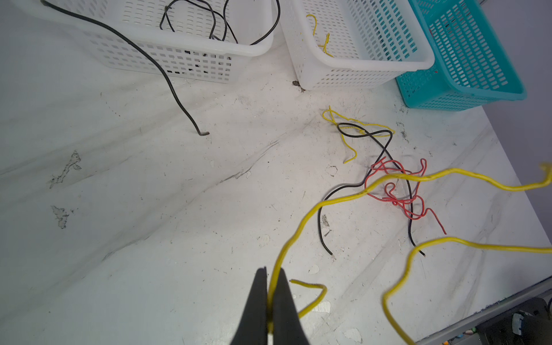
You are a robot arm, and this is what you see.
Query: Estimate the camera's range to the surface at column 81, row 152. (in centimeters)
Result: 24.7 cm
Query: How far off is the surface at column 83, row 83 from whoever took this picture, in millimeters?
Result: 272 mm
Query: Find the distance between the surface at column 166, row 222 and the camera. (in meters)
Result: 0.250 m
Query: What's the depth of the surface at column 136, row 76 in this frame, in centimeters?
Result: 29.7 cm
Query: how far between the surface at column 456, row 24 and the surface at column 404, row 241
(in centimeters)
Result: 57.9 cm
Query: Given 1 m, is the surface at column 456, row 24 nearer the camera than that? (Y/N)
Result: Y
